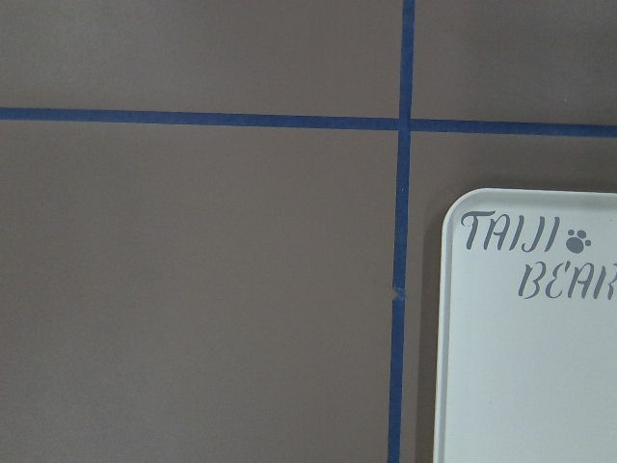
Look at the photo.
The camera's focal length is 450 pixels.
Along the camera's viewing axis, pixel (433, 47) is 35.9 centimetres out.
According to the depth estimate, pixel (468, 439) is 35.8 centimetres from the camera.
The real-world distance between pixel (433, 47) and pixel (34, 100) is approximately 32.8 centimetres.
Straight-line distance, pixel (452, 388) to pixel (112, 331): 27.9 centimetres.
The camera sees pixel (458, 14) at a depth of 35.9 centimetres.
